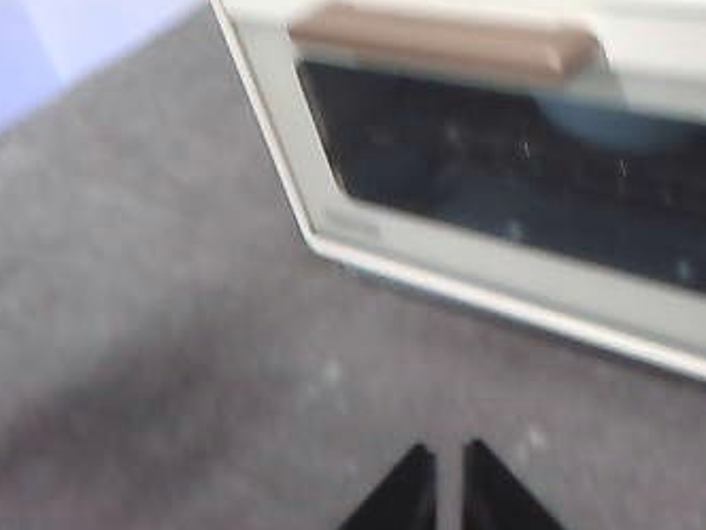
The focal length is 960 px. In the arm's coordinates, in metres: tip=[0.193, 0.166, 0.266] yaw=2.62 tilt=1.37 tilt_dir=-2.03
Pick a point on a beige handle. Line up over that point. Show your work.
Beige handle: at (496, 52)
Where the gripper would land: below the image
Gap right in the image ~ 0.007 m
Gap up in the image ~ 0.235 m
Image right, in the arm's axes = (cos(yaw), sin(yaw)) = (cos(2.62), sin(2.62)) = (-0.867, 0.498)
Image up, in the arm's axes = (-sin(yaw), cos(yaw)) = (-0.498, -0.867)
Move = gap right * image right + gap up * image up = 0.007 * (-0.867, 0.498) + 0.235 * (-0.498, -0.867) = (-0.123, -0.200) m
Goal = tip + move = (0.193, 0.166) + (-0.123, -0.200) = (0.070, -0.034) m
Distance to move = sqrt((-0.123)**2 + (-0.200)**2) = 0.235 m
Lined up before the move (within 0.02 m)? 0.235 >= 0.02, so no
